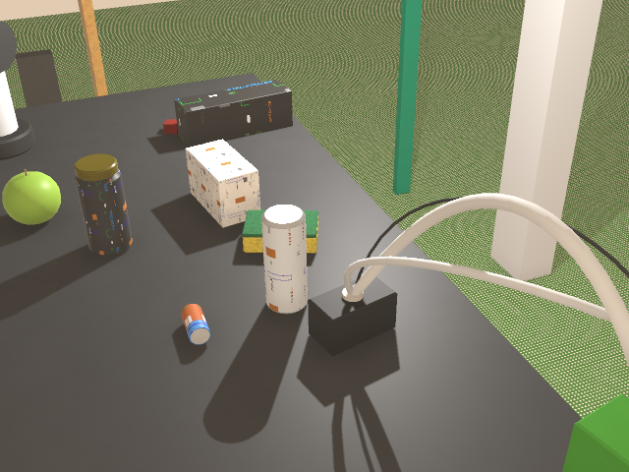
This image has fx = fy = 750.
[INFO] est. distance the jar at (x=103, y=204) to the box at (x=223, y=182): 17.3cm
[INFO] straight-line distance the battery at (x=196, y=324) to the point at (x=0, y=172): 59.8cm
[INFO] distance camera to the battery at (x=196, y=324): 89.2cm
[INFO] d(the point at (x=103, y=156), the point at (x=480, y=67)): 354.8cm
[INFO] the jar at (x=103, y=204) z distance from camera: 101.3cm
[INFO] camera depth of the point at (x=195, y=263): 104.6cm
